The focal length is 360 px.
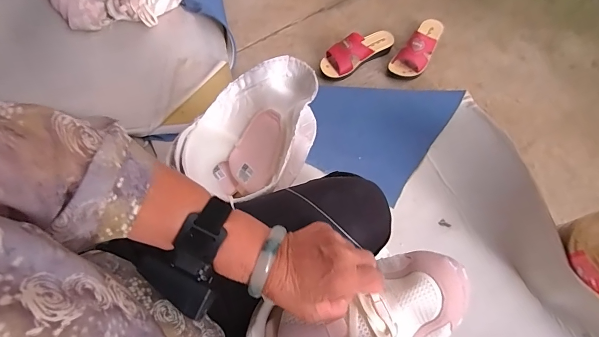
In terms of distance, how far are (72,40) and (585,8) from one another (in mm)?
1548

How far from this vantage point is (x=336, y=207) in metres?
0.392

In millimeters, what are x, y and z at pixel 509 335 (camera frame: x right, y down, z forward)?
(409, 329, 702)

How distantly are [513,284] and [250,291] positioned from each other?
0.664 m

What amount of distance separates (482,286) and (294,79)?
1.985 ft

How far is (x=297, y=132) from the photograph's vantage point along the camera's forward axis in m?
0.544

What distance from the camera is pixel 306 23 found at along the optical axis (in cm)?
108.7

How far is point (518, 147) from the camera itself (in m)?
0.912

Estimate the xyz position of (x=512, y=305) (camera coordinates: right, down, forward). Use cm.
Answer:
(42.7, 27.8, 72.6)

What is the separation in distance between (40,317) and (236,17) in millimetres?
1088

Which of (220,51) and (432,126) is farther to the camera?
(220,51)

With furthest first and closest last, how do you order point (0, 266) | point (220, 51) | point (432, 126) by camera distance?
point (220, 51) > point (432, 126) > point (0, 266)

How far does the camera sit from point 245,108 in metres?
0.508

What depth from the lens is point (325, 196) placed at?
0.397 meters

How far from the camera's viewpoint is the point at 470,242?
2.614 ft

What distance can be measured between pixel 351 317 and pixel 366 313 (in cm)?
1.5

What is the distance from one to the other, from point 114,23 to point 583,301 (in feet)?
4.427

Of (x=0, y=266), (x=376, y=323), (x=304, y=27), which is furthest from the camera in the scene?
(x=304, y=27)

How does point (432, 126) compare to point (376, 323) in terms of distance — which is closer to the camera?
point (376, 323)

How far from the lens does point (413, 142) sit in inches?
34.93

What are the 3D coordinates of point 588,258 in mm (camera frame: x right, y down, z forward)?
(472, 149, 600)

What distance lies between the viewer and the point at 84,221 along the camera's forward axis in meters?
0.251

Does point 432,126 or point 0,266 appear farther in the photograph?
point 432,126
